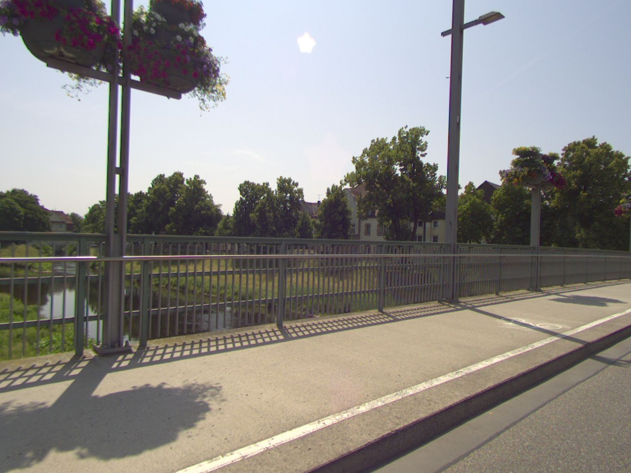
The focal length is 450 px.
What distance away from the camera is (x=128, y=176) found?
199 inches

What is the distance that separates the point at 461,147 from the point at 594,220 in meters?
52.9

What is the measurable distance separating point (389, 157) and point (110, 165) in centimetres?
5629

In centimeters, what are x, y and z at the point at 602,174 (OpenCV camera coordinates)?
(3329, -693, 5298)

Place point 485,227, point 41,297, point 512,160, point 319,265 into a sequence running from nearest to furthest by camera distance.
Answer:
point 41,297 → point 319,265 → point 512,160 → point 485,227

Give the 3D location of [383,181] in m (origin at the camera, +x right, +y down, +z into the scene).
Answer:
(9.36, -7.38, 62.09)

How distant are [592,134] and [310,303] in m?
61.2

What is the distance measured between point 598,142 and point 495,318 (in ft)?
191

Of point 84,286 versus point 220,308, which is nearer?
point 84,286

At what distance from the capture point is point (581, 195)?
5481cm

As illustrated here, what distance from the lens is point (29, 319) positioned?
442cm

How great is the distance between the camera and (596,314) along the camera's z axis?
896cm

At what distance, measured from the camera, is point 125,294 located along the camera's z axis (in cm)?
501

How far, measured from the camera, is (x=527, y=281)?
1295cm

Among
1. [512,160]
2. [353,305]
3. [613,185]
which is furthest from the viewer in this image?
[613,185]

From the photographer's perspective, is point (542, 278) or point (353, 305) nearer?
point (353, 305)

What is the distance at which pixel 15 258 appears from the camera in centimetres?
417

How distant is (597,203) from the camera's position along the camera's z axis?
54682 millimetres

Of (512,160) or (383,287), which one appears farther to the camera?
(512,160)

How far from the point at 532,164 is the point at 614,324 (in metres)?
6.14

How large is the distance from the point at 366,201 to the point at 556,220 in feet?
82.6

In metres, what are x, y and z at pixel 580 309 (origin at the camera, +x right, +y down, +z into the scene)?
(5.57, 1.48, 9.53)

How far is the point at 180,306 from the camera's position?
5575mm
